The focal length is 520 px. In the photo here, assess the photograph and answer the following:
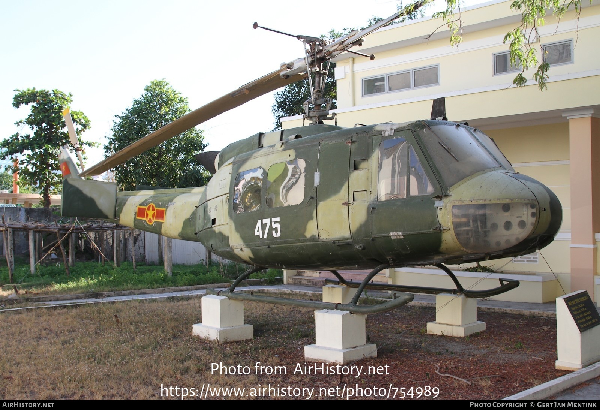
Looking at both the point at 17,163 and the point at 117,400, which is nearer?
the point at 117,400

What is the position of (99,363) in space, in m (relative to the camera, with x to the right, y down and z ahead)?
(-2.74, 2.17, 7.04)

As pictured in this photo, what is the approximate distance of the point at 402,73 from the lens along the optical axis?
15.7 meters

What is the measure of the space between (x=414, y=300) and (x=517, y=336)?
395 centimetres

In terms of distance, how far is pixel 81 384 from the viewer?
6.07 m

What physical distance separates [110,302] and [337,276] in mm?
6208

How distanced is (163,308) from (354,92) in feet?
29.6

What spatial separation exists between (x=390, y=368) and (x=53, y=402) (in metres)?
3.94

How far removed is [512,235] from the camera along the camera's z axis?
18.7 feet

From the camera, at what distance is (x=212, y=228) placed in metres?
8.72

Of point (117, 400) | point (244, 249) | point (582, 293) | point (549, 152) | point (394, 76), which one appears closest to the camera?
point (117, 400)

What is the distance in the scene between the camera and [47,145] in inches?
891

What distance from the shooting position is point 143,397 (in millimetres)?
5609

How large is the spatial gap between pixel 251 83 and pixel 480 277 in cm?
747

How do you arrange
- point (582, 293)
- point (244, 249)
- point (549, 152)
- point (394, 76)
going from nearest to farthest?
point (582, 293) < point (244, 249) < point (549, 152) < point (394, 76)

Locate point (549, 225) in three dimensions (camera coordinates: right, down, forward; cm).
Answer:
(283, 23, 584)

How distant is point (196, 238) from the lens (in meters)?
9.43

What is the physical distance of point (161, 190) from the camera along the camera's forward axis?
10523mm

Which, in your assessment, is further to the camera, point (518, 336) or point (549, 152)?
point (549, 152)

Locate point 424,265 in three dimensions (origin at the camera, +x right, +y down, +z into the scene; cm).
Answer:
(172, 83, 712)

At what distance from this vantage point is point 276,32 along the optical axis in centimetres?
717

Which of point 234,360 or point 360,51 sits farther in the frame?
point 360,51

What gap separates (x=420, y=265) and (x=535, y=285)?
19.1ft
